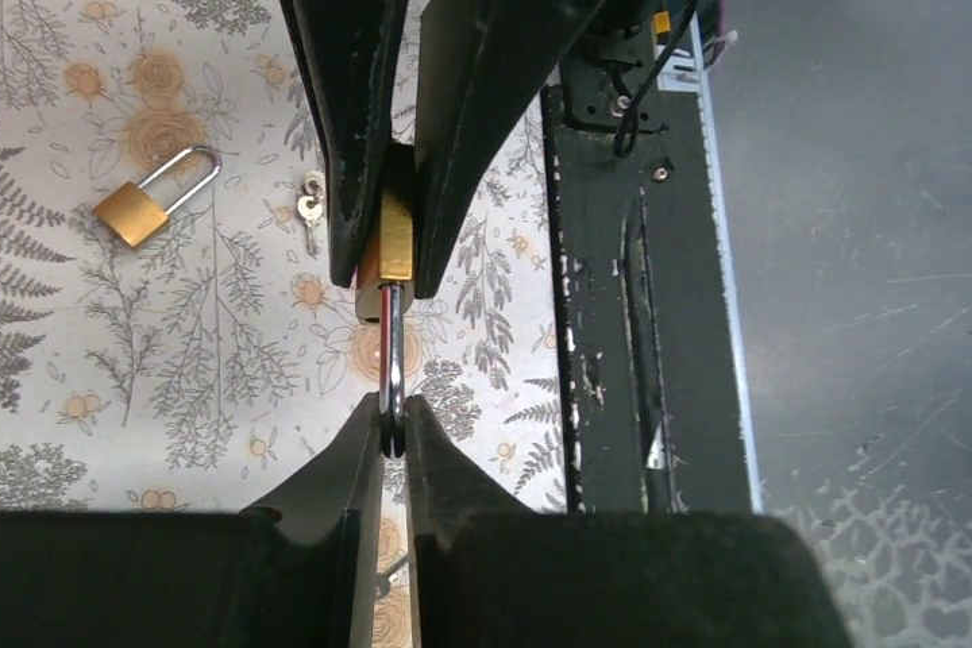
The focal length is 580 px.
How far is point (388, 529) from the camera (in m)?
0.317
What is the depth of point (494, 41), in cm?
8.6
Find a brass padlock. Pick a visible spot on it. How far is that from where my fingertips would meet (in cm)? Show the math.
Where the fingertips would meet: at (395, 403), depth ≈ 14.9 cm
Brass padlock: at (132, 215), depth ≈ 30.3 cm
Forward = object depth − fingertip depth = 30.3 − 14.9 = 15.4 cm
Right of the fingertips ≈ -14.0 cm
Down from the fingertips ≈ -7.9 cm
Straight-line distance = √(forward² + right² + down²) = √(15.4² + (-14.0)² + (-7.9)²) = 22.3 cm
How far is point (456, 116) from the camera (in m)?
0.098
